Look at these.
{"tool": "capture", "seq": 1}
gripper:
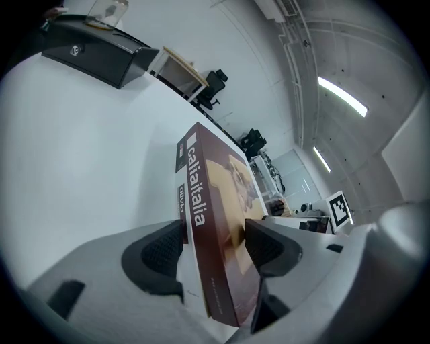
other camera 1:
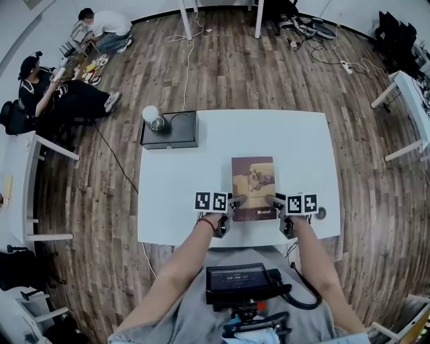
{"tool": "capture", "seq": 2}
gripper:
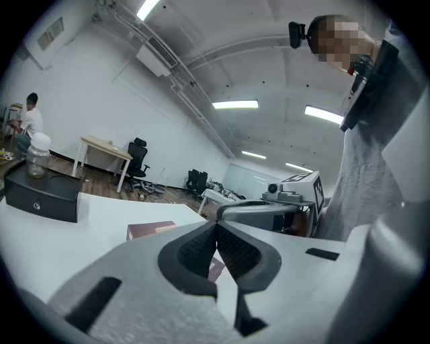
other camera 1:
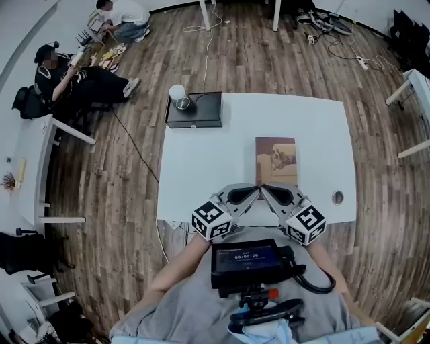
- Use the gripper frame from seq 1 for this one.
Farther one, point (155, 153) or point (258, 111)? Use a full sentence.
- Comparing point (155, 153) with point (258, 111), the object at greater depth is point (258, 111).
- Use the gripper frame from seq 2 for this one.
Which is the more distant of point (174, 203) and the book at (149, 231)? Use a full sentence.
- Given point (174, 203) and the book at (149, 231), the farther one from the lens is point (174, 203).
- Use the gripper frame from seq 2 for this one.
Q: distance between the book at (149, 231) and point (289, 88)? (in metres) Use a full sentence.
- The estimated distance from point (289, 88) to the book at (149, 231) is 3.2 m.
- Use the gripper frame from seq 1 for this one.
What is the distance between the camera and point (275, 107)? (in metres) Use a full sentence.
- Relative to the camera, point (275, 107) sits at a depth of 2.9 m.
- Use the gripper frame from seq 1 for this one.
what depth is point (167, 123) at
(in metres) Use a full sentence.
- The camera is separated from point (167, 123) by 0.2 m.
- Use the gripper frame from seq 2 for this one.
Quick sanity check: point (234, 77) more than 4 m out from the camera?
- no
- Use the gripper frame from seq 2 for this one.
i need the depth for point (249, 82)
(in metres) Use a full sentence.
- The range from the camera to point (249, 82) is 2.1 m.
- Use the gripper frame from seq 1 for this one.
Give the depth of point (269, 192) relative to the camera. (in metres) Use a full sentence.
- Point (269, 192) is at a depth of 1.6 m.
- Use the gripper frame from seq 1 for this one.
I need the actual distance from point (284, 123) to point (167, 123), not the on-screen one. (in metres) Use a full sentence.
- The direct distance between point (284, 123) and point (167, 123) works out to 4.8 m.
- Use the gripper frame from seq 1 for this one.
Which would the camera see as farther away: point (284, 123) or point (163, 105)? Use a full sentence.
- Checking point (284, 123) against point (163, 105), the farther from the camera turns out to be point (284, 123).
